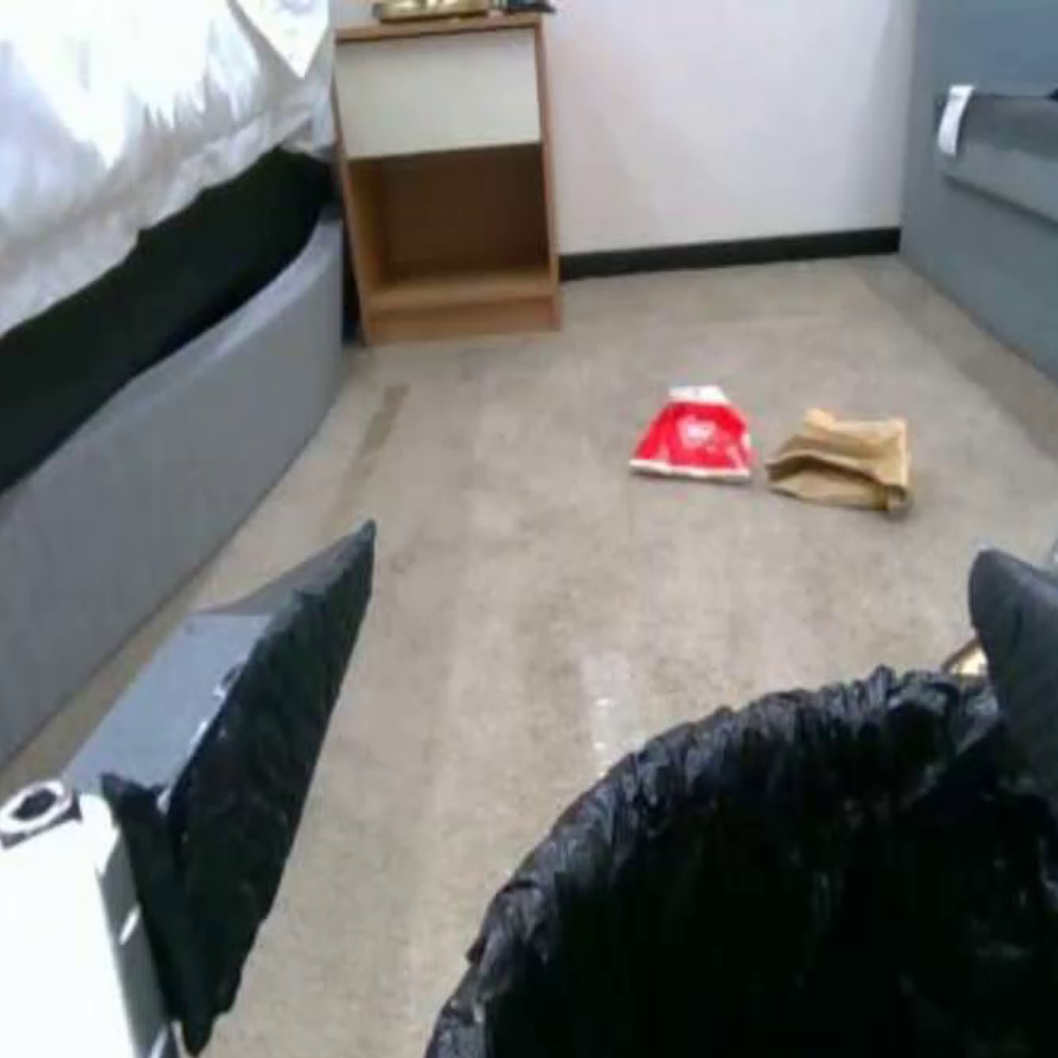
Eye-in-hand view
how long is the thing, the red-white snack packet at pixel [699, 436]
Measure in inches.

5.5 in.

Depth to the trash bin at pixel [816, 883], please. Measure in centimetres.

27.9 cm.

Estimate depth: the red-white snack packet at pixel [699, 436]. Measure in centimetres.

105.5 cm.

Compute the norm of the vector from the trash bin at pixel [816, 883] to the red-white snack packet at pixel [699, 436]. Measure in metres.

0.809 m.

